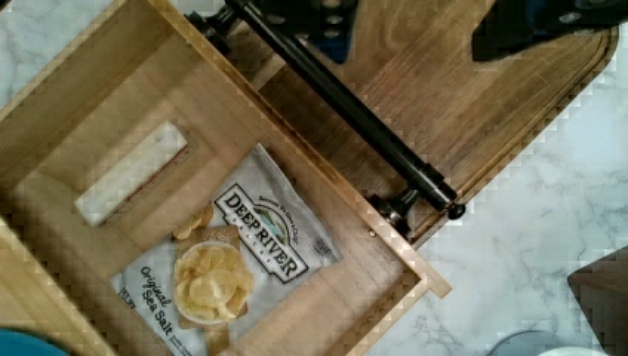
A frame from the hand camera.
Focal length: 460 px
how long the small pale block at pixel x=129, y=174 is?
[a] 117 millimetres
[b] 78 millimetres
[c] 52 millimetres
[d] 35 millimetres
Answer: a
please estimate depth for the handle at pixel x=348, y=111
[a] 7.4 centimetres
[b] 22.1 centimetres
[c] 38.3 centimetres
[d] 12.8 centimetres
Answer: c
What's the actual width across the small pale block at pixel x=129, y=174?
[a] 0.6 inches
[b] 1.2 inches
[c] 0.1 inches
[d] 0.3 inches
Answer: b
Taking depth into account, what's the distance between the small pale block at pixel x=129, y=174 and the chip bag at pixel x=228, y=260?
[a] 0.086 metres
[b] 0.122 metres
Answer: b
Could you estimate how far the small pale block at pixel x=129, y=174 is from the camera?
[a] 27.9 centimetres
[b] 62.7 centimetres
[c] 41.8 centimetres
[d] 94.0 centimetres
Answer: c
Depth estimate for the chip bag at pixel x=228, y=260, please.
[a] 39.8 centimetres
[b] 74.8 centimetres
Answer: a
